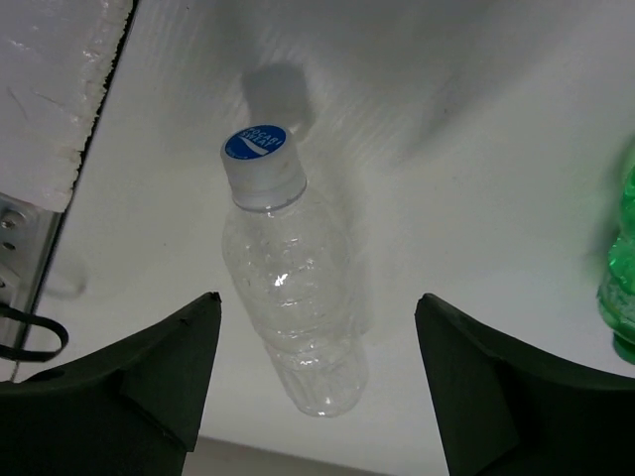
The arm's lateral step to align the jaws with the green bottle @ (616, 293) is 7 inches right.
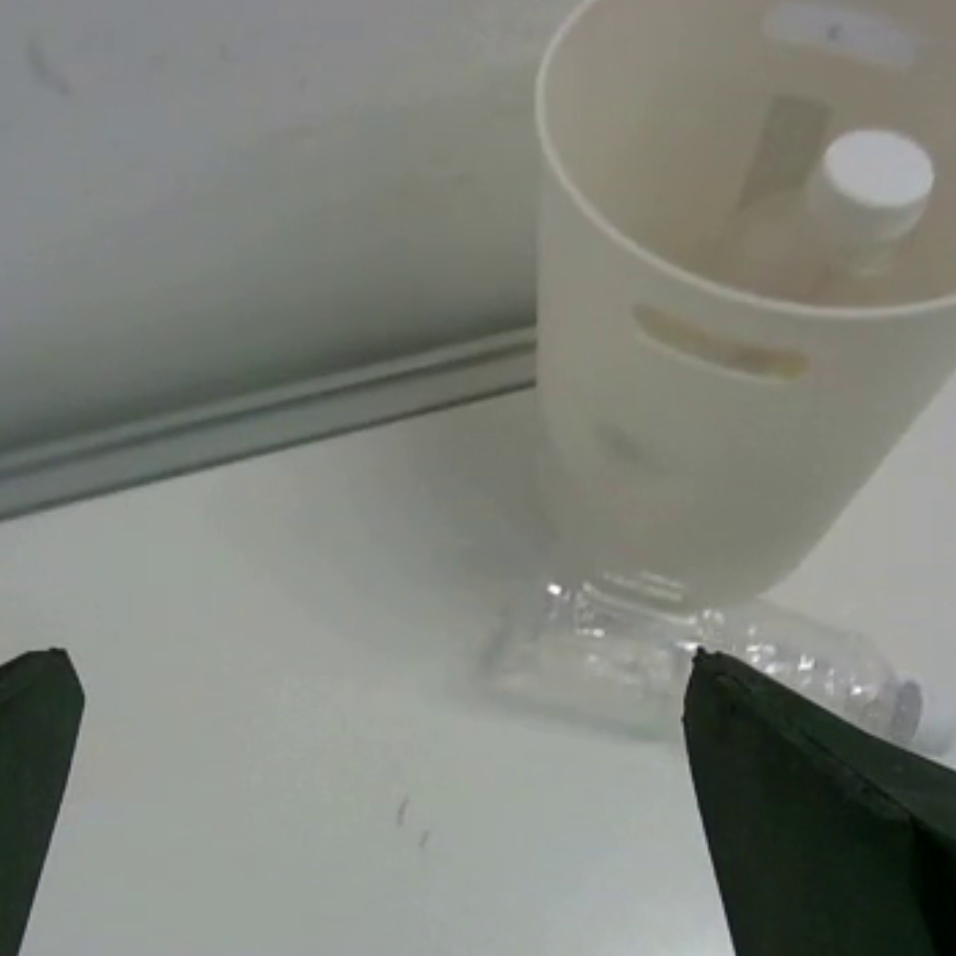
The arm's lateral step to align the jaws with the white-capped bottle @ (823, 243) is 6 inches right.
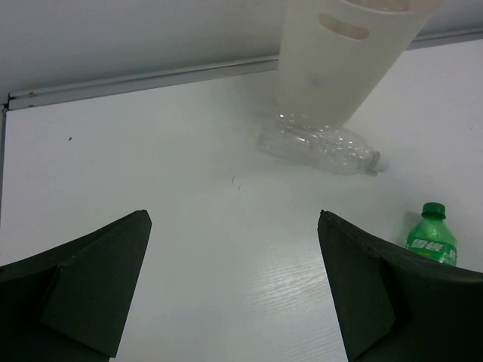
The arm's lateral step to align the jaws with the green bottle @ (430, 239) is 11 inches right.
